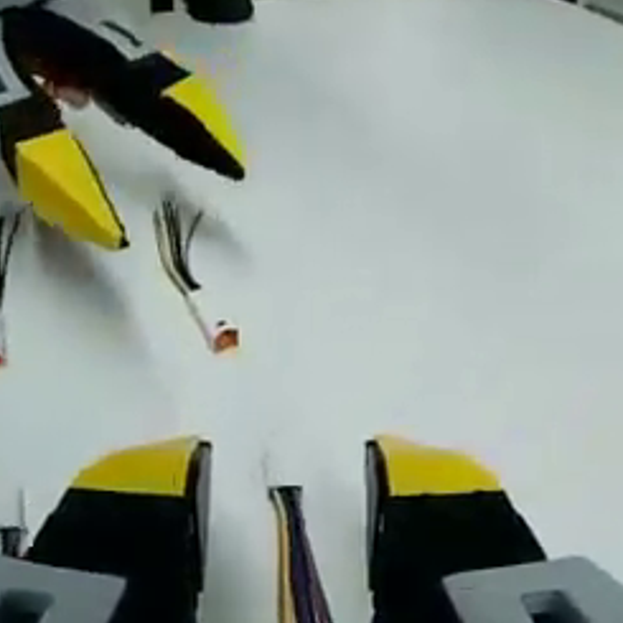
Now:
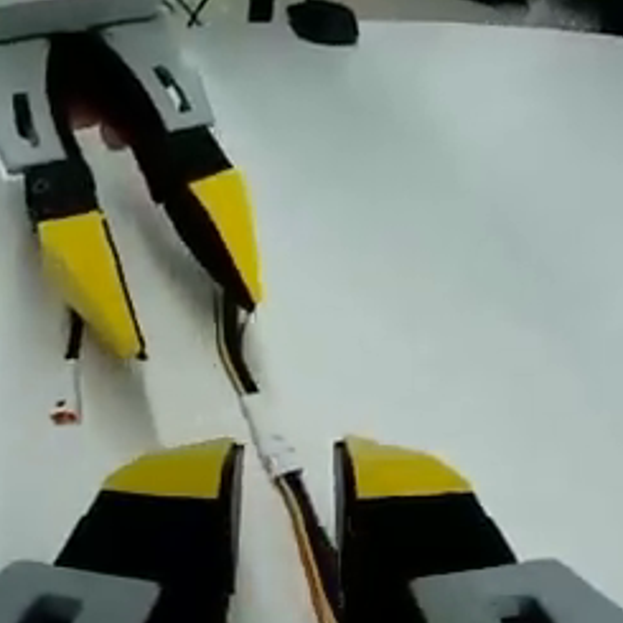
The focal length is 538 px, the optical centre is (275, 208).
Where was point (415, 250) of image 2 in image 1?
[317, 183]
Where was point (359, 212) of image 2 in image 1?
[261, 157]
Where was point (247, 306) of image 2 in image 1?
moved
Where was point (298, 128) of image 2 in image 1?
hidden
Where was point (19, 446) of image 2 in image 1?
out of view
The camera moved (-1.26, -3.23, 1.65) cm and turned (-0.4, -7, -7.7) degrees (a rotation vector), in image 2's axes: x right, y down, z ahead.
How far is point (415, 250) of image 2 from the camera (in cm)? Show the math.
Same point in image 1: (317, 183)
Lens distortion: small
Corrected for the turn = (317, 183) rotated by (0.4, 7, 7.7) degrees = (387, 189)
Shift in y = 189 - 250 = -61 px
Pixels from centre = 189 - 208 = -19 px
Depth = (focal length * move down - pixels from centre * move ahead) / shift = (538 * (-3.23) - (-19) * 1.65) / (-61) = (-1737.74 - (-31.35)) / (-61) = -1706.39 / (-61) = 28.0 cm
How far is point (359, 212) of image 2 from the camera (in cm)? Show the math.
Same point in image 1: (261, 157)
Lens distortion: small
Corrected for the turn = (261, 157) rotated by (0.4, 7, 7.7) degrees = (334, 156)
Shift in y = 156 - 212 = -56 px
Pixels from centre = 156 - 208 = -52 px
Depth = (focal length * move down - pixels from centre * move ahead) / shift = (538 * (-3.23) - (-52) * 1.65) / (-56) = (-1737.74 - (-85.8)) / (-56) = -1651.94 / (-56) = 29.5 cm
